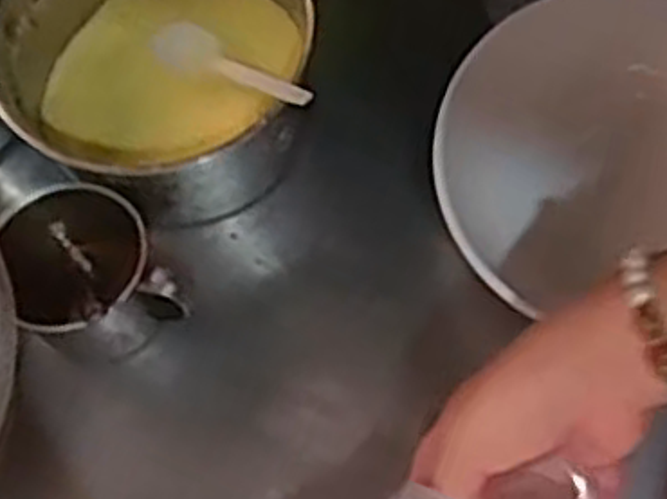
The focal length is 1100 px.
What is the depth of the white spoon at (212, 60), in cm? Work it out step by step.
Edges: (152, 41), (313, 94)
Physical size across the view ≈ 8.4 cm
Size in the image = √((313 − 152)² + (94 − 41)²) = 169 px
Distance = focal length × physical size ÷ size in the image = 1100 × 8.4 ÷ 169 = 54.7 cm
